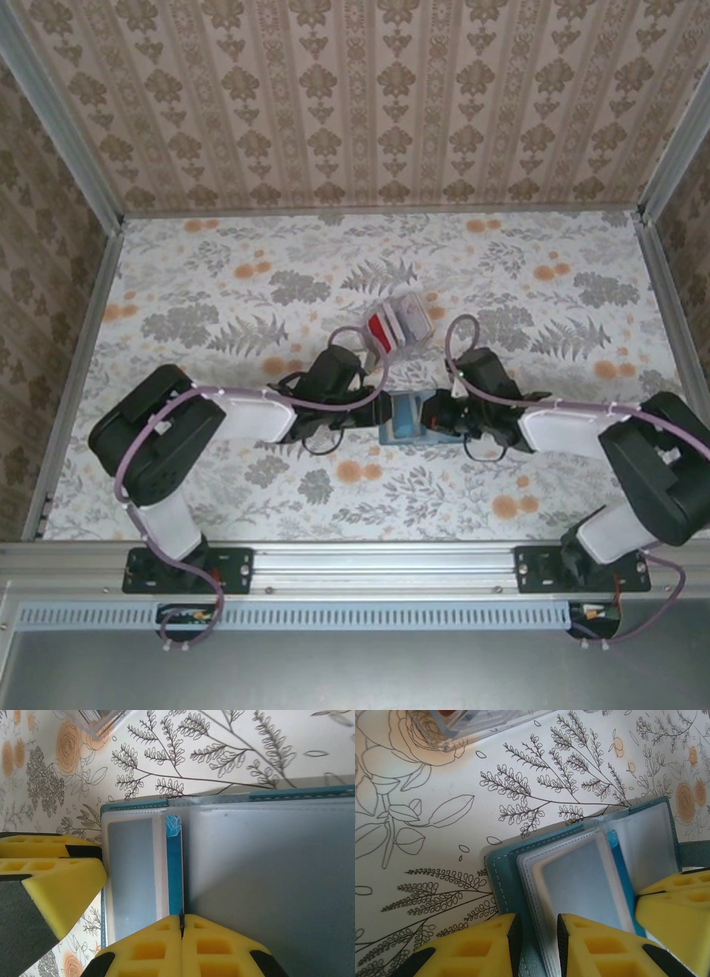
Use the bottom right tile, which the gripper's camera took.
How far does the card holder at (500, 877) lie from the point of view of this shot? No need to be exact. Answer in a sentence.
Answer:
The card holder at (500, 877) has a depth from the camera of 91 mm.
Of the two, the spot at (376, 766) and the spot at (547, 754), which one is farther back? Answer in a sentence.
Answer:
In this photo, of the spot at (376, 766) and the spot at (547, 754), the more distant one is the spot at (547, 754).
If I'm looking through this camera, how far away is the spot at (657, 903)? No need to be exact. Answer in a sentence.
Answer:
The distance from the camera to the spot at (657, 903) comes out to 114 mm.
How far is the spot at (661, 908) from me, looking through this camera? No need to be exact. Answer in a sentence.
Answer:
From the viewpoint of this photo, the spot at (661, 908) is 112 mm away.
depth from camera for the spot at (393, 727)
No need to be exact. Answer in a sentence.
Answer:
The image puts the spot at (393, 727) at a depth of 74 mm.
